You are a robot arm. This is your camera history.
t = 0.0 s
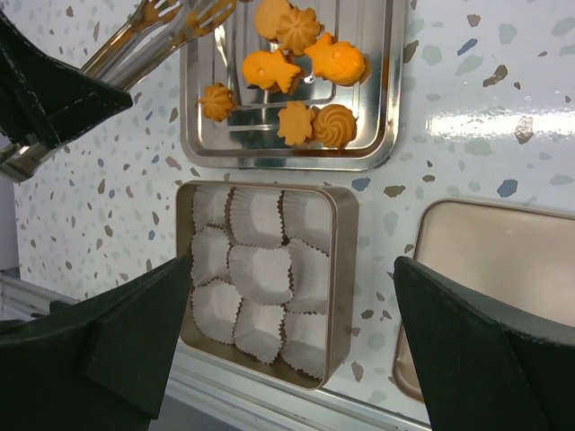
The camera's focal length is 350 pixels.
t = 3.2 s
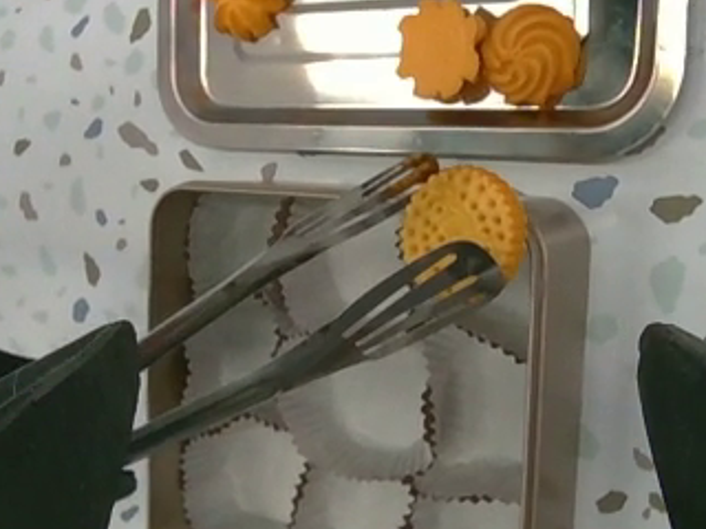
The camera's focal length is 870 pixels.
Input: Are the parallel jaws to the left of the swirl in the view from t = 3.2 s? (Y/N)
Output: Y.
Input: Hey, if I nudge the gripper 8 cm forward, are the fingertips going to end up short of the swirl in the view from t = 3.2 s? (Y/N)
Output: Y.
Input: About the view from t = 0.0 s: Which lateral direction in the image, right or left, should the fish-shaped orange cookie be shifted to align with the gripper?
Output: left
